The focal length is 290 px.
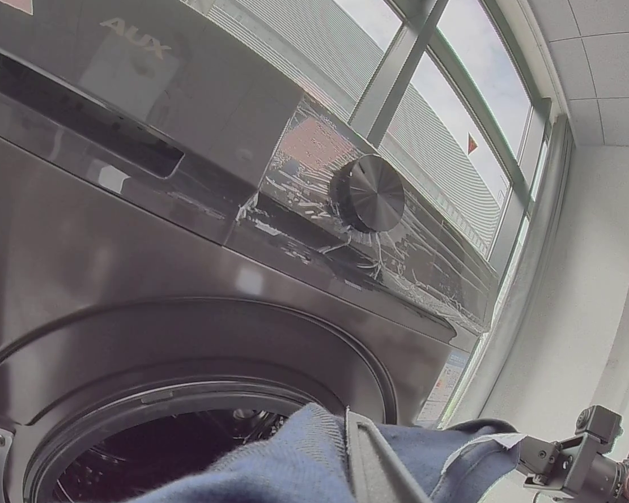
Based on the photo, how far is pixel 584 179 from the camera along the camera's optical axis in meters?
1.983

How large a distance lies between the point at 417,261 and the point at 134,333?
9.16 inches

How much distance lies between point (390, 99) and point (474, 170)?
2.870 ft

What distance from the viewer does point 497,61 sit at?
5.224 feet

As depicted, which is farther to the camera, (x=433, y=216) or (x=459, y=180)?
(x=459, y=180)

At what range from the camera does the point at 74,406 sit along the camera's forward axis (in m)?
0.147

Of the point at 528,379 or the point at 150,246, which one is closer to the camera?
the point at 150,246

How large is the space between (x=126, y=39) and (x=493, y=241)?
2208 mm

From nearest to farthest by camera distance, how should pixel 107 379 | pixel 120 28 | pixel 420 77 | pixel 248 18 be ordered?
pixel 120 28 < pixel 107 379 < pixel 248 18 < pixel 420 77

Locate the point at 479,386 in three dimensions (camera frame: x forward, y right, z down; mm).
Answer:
(1714, 1121, 920)

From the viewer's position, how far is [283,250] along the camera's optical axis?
195 millimetres

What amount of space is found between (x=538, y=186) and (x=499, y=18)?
51.54 inches

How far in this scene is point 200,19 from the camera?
0.145 meters

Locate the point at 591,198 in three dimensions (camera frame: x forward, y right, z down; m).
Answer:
(1.889, 2.365, -0.477)

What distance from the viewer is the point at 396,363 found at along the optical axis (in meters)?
0.285

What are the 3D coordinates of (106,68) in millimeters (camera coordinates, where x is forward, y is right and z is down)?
(119, -108, -94)

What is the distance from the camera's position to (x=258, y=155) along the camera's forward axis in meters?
0.171

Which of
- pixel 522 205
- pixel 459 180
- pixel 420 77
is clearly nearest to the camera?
pixel 420 77

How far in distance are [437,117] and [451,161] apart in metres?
0.261

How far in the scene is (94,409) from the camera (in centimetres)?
15.3

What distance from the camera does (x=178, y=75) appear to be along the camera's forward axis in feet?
0.462

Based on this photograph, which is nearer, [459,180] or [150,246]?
[150,246]

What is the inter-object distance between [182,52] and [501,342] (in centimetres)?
221.2
